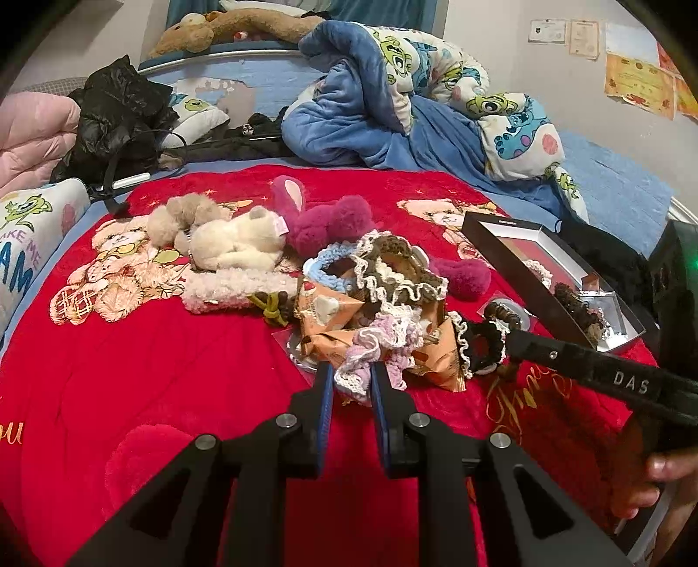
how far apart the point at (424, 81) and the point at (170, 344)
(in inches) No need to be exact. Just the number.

45

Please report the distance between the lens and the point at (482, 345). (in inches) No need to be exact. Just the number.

8

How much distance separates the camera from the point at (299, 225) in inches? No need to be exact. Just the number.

10

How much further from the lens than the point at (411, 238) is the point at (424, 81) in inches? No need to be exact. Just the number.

15

